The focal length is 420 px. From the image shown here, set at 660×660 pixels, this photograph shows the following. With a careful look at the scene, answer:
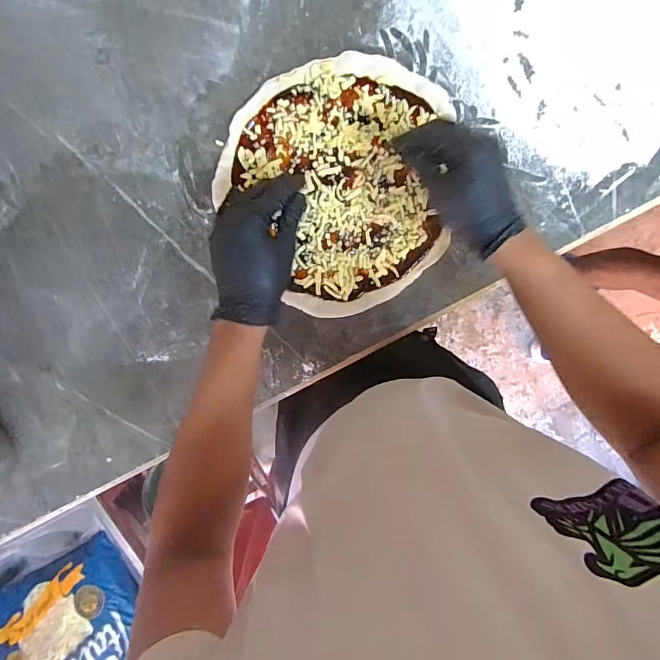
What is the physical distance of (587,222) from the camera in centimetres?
53.2

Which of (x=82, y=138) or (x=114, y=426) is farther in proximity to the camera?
(x=114, y=426)

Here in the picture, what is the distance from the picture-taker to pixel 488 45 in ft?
1.65

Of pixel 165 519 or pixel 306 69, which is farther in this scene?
pixel 306 69

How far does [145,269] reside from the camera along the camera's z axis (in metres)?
0.54

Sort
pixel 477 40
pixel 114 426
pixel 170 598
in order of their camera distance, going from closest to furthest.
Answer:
pixel 170 598
pixel 477 40
pixel 114 426

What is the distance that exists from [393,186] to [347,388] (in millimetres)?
344

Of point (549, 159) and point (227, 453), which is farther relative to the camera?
point (549, 159)

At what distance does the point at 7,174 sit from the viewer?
0.53 metres

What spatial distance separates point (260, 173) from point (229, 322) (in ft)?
0.71

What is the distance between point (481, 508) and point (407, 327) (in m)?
0.31

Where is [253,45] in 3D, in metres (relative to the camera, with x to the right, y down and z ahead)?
(-0.092, -0.342, 0.502)

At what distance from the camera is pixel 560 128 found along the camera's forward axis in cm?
51.8

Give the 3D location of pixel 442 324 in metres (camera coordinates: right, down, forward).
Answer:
(0.402, -0.020, 1.489)

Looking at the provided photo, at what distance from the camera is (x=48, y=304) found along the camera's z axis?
55.4cm

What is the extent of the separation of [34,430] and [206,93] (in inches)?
20.24

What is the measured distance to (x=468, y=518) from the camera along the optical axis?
27.6 centimetres

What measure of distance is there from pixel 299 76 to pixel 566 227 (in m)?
0.38

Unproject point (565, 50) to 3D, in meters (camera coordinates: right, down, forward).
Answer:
(0.287, -0.341, 0.508)

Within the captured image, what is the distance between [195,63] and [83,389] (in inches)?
17.44

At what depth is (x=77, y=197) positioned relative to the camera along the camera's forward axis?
1.754ft

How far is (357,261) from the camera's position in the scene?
0.54 metres

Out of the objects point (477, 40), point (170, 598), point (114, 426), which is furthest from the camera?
point (114, 426)
